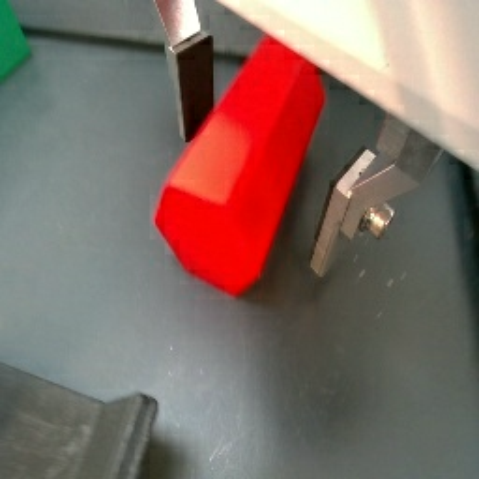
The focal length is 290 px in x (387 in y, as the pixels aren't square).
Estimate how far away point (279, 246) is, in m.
0.150
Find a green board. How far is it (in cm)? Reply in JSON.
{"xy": [14, 47], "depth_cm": 25.0}
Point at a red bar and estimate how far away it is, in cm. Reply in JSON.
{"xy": [221, 204], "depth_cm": 10.3}
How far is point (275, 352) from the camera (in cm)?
12.3
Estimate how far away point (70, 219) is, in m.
0.165
